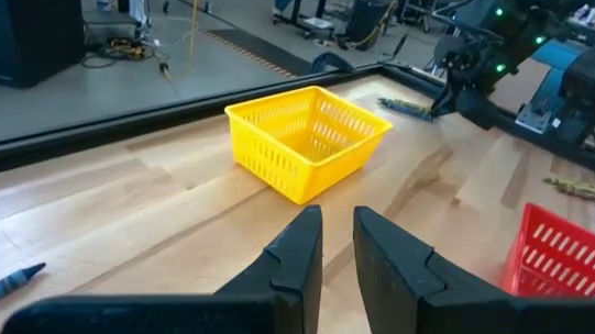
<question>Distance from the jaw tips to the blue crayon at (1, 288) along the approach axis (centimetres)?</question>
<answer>~6.6 cm</answer>
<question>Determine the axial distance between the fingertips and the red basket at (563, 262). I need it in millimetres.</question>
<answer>~164 mm</answer>
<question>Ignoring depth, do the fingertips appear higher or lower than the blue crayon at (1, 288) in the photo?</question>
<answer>higher</answer>
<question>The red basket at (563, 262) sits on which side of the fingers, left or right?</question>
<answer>right</answer>
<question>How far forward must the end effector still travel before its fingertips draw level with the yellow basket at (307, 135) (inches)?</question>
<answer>~13.0 in</answer>
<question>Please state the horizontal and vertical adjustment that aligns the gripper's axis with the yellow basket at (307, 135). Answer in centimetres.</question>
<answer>1.0 cm left / 6.8 cm down</answer>
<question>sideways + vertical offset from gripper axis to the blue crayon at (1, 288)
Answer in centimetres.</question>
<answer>18.3 cm left / 8.2 cm down</answer>
